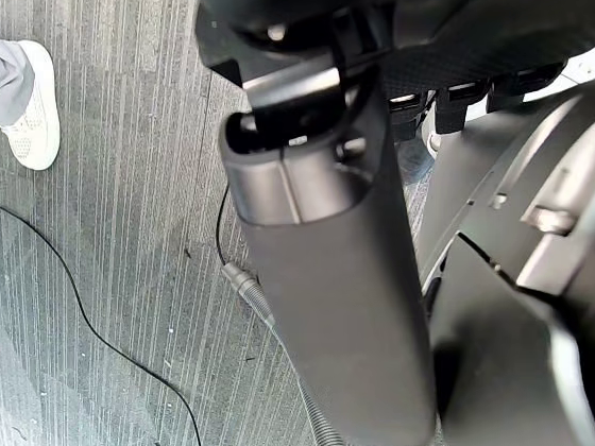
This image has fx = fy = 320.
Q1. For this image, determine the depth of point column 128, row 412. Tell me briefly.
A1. Roughly 816 mm.

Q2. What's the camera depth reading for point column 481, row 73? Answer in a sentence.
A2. Its depth is about 67 mm.

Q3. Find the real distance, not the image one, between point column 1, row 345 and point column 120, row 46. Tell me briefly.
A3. Estimated: 834 mm.

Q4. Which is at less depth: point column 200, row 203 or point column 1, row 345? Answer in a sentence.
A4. Point column 200, row 203 is closer to the camera.

